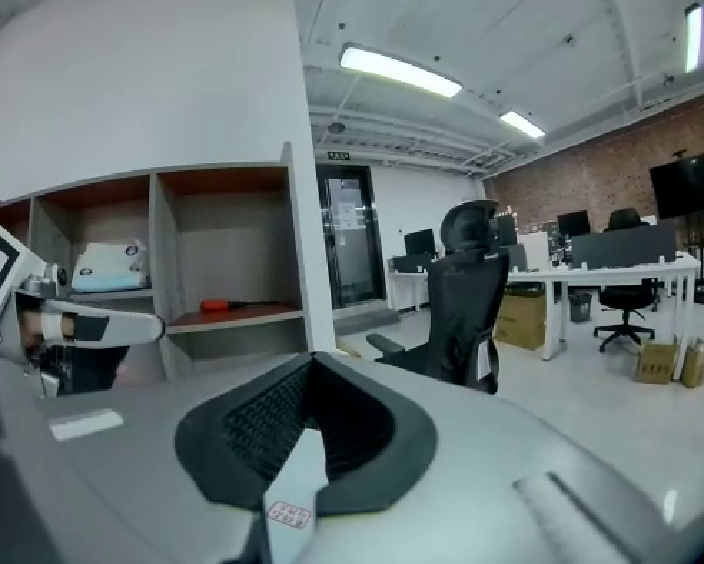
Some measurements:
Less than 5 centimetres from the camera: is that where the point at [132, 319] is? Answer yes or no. no
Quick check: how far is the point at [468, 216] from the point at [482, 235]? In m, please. 0.089
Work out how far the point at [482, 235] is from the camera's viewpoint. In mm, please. 747
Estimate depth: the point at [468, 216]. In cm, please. 73.5
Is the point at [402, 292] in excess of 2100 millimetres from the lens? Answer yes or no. yes
